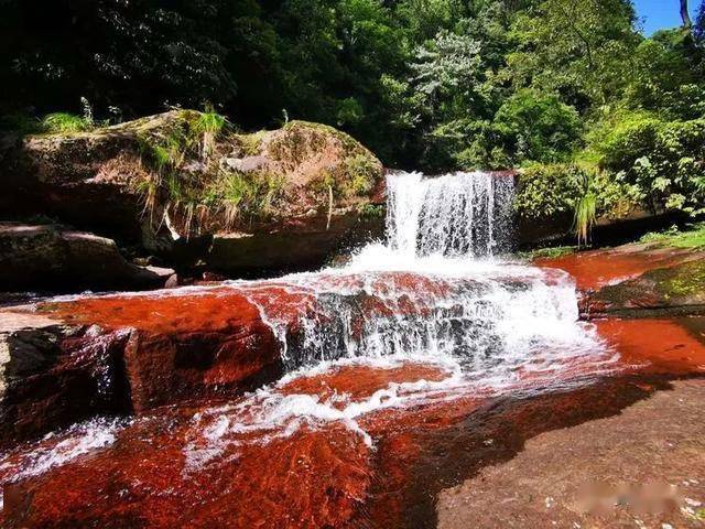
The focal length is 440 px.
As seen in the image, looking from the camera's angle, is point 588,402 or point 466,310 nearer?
point 588,402

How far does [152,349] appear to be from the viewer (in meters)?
3.83

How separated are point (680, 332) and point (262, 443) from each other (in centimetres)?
481

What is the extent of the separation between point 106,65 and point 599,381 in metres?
9.42

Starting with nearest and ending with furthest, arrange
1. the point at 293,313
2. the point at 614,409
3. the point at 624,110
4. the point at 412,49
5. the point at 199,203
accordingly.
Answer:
1. the point at 614,409
2. the point at 293,313
3. the point at 199,203
4. the point at 624,110
5. the point at 412,49

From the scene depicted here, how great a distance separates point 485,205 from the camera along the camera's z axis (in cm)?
969

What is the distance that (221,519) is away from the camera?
7.57 feet

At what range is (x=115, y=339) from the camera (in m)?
3.77

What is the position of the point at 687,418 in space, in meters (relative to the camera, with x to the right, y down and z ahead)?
(2.16, 0.99, 2.85)

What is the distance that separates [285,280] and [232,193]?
5.99 ft

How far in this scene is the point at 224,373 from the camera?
412cm

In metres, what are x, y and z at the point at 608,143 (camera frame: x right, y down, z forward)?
(5.28, -2.48, 9.14)

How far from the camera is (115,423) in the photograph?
11.6ft

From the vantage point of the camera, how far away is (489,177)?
9578 millimetres

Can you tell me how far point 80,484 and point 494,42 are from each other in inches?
1037

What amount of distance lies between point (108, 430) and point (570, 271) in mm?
6719

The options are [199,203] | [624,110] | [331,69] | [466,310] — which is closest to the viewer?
[466,310]

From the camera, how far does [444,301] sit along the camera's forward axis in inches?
223

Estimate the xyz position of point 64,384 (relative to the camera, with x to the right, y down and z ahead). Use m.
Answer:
(-2.25, 0.94, 3.47)

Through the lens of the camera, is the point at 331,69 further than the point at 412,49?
No

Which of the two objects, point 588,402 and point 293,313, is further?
point 293,313

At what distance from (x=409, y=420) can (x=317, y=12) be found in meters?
15.4

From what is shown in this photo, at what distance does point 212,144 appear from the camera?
754 centimetres
